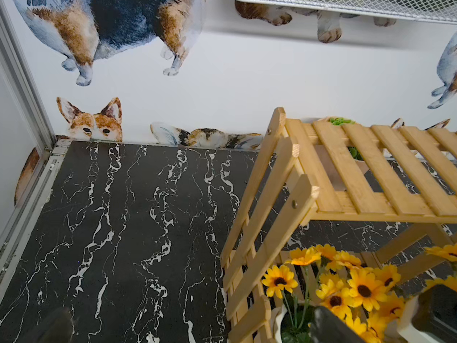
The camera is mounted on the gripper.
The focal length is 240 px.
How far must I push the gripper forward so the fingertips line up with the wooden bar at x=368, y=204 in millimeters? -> ~84 mm
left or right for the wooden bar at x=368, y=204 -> right
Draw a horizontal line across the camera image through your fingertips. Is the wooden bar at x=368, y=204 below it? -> no
